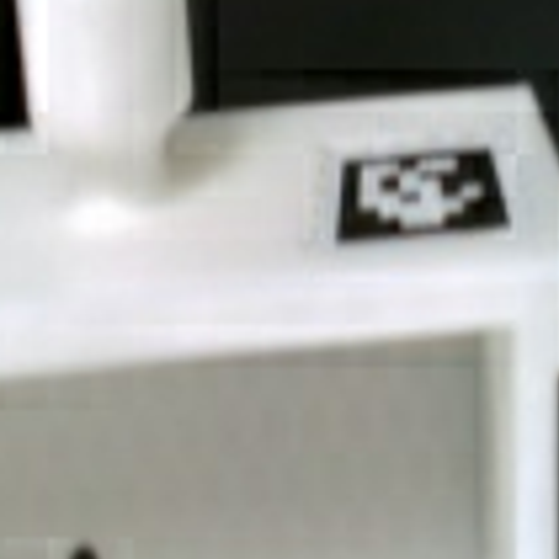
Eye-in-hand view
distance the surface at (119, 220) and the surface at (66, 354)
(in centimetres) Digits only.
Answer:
1.6
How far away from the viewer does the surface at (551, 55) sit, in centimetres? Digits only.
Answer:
16.5
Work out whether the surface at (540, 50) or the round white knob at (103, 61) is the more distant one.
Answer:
surface at (540, 50)
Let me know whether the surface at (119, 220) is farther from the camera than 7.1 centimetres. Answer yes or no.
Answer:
yes
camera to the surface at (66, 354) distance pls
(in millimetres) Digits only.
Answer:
94
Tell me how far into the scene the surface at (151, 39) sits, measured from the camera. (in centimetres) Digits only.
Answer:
10.3
